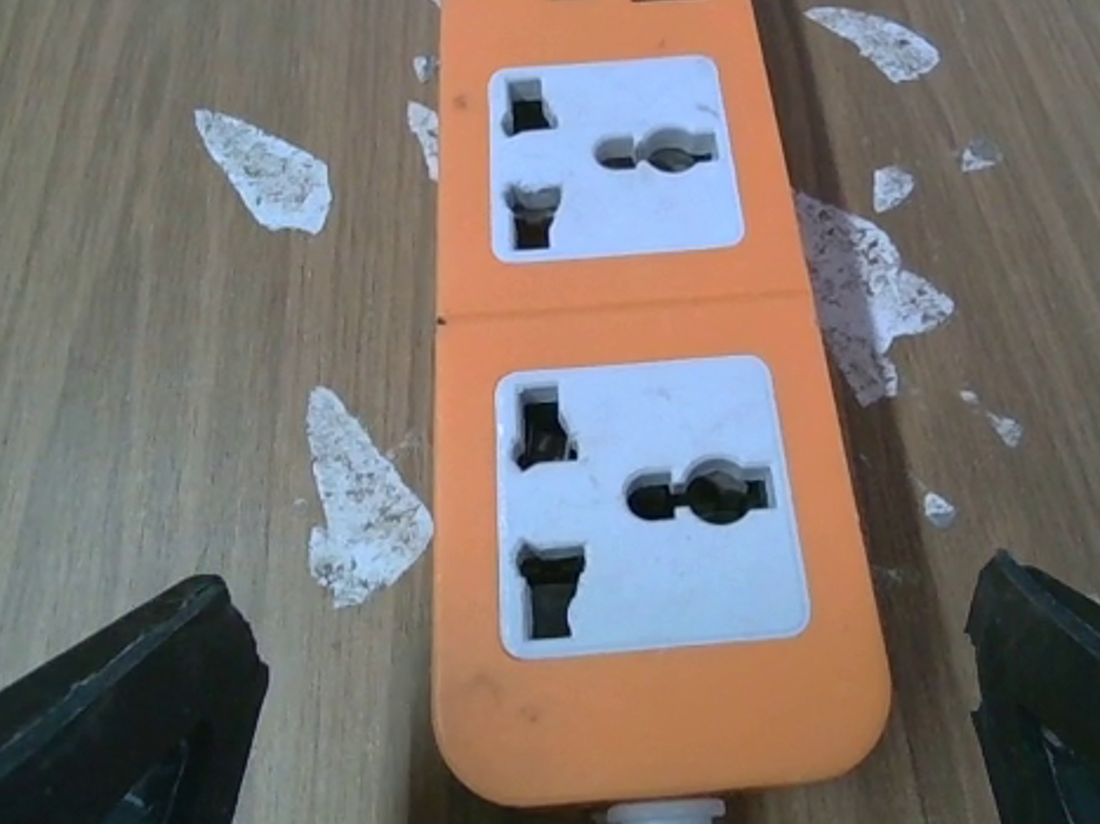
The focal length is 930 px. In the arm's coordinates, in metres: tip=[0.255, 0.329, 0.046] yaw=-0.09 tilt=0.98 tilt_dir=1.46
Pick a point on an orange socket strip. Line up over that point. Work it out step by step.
Orange socket strip: at (655, 613)
Spot straight below the gripper: (612, 635)
Error right in the picture ≈ 0.005 m
Error up in the picture ≈ 0.002 m
Picture right, in the arm's axes = (cos(yaw), sin(yaw)) = (cos(-0.09), sin(-0.09)) = (0.996, -0.090)
Picture up, in the arm's axes = (-sin(yaw), cos(yaw)) = (0.090, 0.996)
Move = error right × picture right + error up × picture up = 0.005 × (0.996, -0.090) + 0.002 × (0.090, 0.996) = (0.005, 0.002) m
New position = tip + move = (0.255, 0.329) + (0.005, 0.002) = (0.260, 0.331) m
Distance to move = √(0.005² + 0.002²) = 0.005 m
Lined up already (within 0.02 m)? 0.005 < 0.02, so yes
